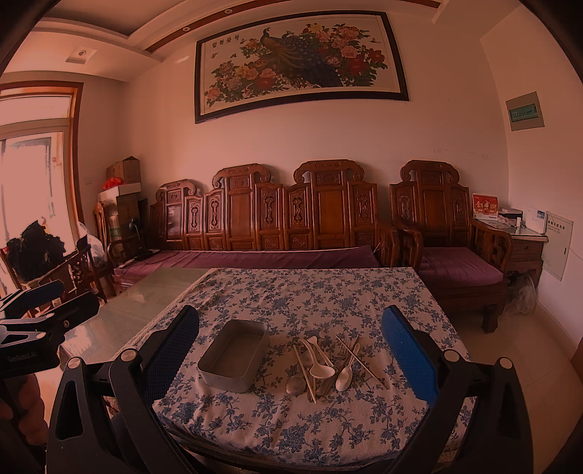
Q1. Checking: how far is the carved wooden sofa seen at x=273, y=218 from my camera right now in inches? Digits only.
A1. 67.0

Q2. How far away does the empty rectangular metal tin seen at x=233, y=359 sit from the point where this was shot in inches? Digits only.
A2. 20.0

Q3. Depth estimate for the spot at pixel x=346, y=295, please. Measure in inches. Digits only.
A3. 30.6

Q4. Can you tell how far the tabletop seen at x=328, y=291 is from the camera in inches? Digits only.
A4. 32.2

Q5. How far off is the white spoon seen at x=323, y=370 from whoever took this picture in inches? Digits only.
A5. 18.0

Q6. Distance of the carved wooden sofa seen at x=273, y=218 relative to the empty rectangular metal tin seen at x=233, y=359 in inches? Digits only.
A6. 50.9

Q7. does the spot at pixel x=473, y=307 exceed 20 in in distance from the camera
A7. yes

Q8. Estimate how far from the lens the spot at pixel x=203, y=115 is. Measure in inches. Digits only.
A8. 65.0

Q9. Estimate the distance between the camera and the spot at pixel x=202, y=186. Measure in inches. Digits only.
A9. 73.2

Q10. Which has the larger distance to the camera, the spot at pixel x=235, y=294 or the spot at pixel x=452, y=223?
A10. spot at pixel x=452, y=223

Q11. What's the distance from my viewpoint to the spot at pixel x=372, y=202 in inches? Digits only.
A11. 60.3

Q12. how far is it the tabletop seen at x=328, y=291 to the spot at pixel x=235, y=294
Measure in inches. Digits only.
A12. 14.1

